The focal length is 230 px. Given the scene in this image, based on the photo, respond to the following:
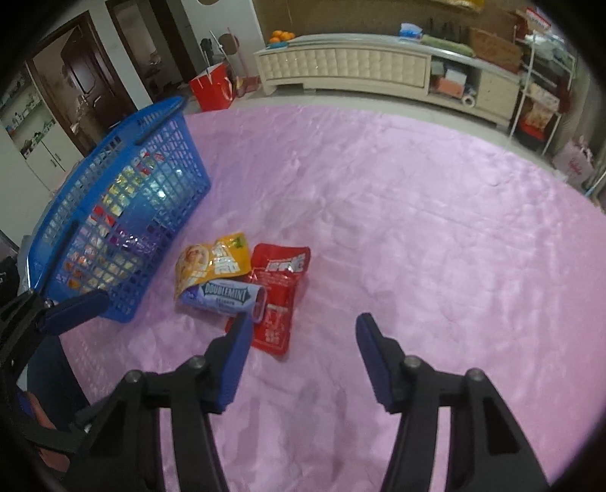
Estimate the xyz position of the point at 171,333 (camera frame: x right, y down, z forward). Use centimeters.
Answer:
(-12.6, 7.3, 18.7)

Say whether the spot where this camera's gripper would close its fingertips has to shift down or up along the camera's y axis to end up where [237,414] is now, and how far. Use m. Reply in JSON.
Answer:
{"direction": "down", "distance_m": 0.086}

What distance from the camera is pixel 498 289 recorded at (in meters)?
0.154

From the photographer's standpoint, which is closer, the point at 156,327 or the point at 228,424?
the point at 228,424

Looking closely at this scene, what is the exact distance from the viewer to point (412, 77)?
0.927 m

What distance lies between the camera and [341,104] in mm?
1141

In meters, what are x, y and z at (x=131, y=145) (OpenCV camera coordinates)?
(-0.149, -0.097, 0.142)

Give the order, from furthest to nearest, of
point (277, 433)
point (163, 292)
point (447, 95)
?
point (447, 95) → point (163, 292) → point (277, 433)

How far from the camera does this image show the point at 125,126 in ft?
0.739

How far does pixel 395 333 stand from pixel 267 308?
102 millimetres

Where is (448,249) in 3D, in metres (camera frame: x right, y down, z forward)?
(0.132, -0.007, 0.184)

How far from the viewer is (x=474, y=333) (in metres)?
0.143

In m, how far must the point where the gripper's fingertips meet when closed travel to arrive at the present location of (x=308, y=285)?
0.064

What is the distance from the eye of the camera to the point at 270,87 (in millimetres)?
1359

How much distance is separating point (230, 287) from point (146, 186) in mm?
133

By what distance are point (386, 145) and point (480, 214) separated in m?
0.147

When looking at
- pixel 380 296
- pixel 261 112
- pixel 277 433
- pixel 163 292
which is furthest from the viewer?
pixel 261 112

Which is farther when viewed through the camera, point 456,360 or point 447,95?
point 447,95

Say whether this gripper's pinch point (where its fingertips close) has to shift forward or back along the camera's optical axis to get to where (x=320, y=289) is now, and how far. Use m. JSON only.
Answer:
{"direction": "forward", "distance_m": 0.059}

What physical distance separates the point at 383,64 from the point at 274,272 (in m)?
1.431

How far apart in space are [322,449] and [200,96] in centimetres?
179.8

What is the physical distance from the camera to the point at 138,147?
14.8 centimetres

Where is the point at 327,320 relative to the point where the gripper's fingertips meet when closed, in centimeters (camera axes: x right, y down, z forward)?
(1.7, 1.2, 4.5)

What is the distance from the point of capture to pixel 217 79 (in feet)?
3.894

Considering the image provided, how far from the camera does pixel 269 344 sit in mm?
168

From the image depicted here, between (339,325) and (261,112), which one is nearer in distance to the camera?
(339,325)

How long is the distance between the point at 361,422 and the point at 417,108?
58.11 inches
